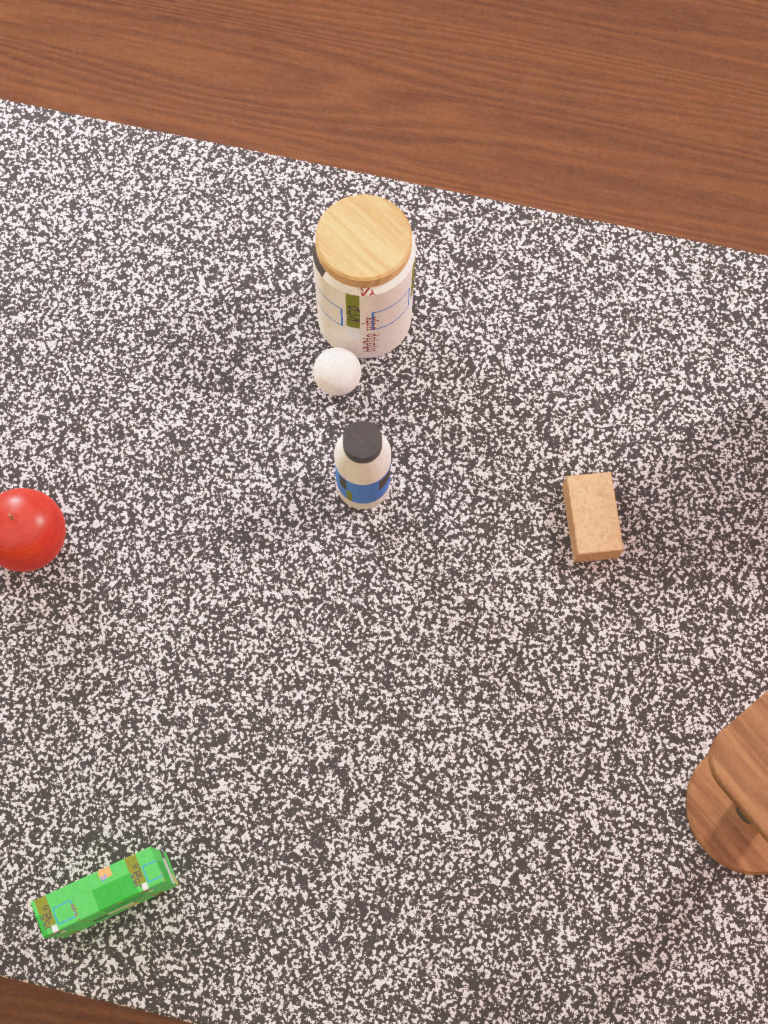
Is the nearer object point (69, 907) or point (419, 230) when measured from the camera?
point (69, 907)

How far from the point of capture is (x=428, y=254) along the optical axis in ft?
3.808

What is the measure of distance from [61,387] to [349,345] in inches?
9.67

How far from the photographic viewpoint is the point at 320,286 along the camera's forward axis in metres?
1.040

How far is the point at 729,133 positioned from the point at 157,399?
1.212 meters

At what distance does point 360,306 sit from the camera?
3.382 ft

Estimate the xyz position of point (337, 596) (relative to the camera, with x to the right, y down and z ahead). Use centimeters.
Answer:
(-3.7, 6.8, 106.8)

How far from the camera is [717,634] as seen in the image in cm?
106.2

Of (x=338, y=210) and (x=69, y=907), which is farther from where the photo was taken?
(x=338, y=210)

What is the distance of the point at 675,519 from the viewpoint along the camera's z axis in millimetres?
1090

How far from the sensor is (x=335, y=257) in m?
1.001

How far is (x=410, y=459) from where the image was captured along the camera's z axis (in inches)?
43.45

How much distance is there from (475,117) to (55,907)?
55.91 inches

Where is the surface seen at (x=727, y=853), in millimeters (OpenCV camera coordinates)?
(259, 258, 1003)

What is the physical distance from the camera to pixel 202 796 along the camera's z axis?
102.0cm

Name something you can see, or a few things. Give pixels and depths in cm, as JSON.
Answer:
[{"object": "bottle", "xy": [362, 465], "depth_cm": 100.8}]

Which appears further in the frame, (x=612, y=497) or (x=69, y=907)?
(x=612, y=497)

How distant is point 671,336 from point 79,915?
664 millimetres
